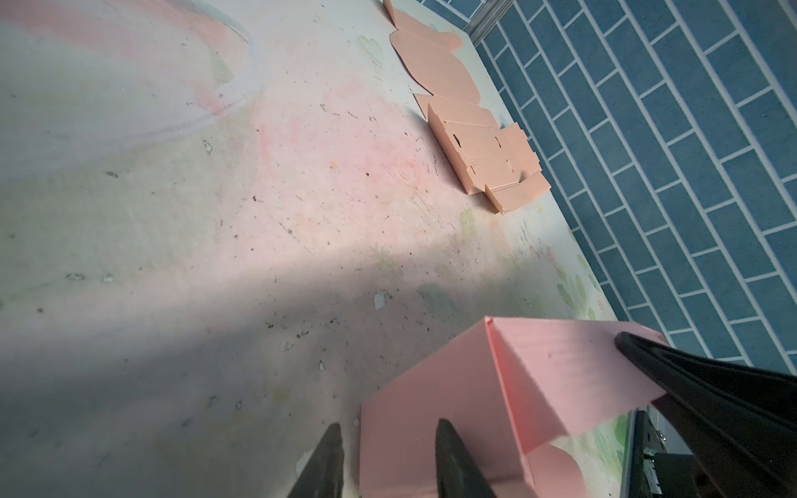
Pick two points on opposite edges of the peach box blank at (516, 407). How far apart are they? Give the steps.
True span ~ 12.4 cm
Endpoints: (362, 407), (635, 407)
Apparent span = 635 - 362 = 273 px
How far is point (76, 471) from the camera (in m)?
0.095
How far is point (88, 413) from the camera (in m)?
0.101
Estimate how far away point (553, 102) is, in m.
0.598
